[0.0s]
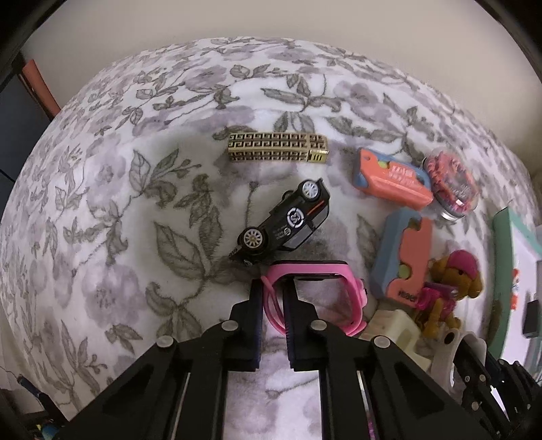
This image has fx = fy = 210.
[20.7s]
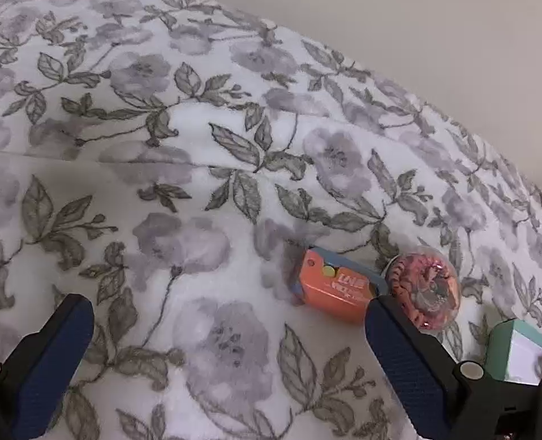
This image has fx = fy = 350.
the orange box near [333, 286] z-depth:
0.231 meters
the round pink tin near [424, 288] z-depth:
0.247 meters
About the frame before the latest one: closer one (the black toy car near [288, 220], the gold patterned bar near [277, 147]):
the black toy car
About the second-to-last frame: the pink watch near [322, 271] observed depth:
0.111 meters
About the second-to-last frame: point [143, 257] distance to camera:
0.139 meters
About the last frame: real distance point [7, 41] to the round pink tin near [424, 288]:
0.496 meters
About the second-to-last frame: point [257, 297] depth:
0.102 meters
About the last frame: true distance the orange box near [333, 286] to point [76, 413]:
0.186 meters
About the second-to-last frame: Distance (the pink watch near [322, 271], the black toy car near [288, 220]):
0.034 meters
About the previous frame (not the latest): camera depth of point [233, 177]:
0.160 meters
